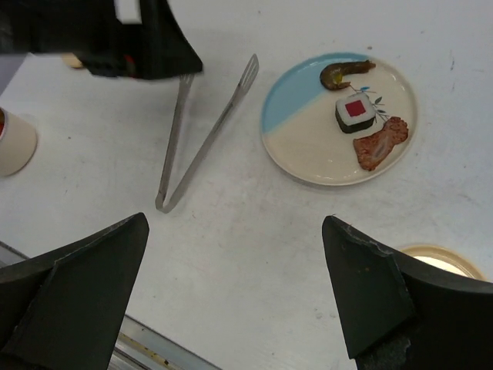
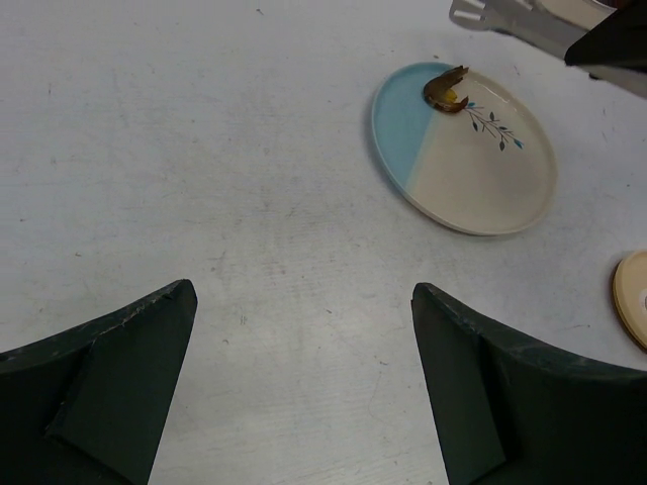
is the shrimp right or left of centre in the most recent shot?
right
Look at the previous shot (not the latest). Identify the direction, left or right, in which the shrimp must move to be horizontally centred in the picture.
left
